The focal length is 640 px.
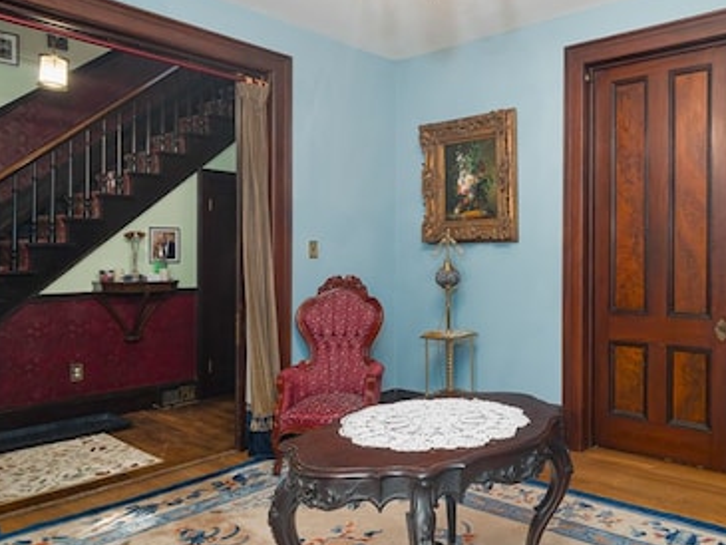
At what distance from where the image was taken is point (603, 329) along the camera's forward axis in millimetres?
4081

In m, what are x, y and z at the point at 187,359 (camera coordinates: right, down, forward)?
(-1.59, 0.80, 6.12)

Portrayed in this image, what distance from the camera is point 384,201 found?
16.6ft

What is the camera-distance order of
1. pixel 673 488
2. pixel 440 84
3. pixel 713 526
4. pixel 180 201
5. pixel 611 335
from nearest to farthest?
pixel 713 526
pixel 673 488
pixel 611 335
pixel 440 84
pixel 180 201

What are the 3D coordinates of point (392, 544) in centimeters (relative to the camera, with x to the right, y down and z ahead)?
(14, 119, 281)

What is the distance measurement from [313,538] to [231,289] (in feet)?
12.2

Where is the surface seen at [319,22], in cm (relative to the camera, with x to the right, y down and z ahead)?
(-28, -170, 441)

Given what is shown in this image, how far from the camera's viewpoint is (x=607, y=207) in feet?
13.3

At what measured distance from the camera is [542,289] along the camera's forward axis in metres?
4.25

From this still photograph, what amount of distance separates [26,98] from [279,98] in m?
2.61

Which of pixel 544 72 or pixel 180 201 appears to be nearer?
pixel 544 72

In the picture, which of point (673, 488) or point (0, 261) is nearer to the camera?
point (673, 488)

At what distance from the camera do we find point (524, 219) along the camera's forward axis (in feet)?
14.2

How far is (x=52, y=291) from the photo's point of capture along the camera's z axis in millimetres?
5390

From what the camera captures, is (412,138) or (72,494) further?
(412,138)

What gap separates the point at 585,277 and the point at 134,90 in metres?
4.44

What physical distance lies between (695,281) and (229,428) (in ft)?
11.4

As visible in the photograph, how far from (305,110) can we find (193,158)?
172cm

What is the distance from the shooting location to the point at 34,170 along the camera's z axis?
5.65 metres

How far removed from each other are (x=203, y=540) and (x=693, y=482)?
2608 mm

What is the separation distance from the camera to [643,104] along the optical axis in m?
3.88

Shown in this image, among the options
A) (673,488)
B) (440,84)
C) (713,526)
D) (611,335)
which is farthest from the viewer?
(440,84)

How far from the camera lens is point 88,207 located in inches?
221
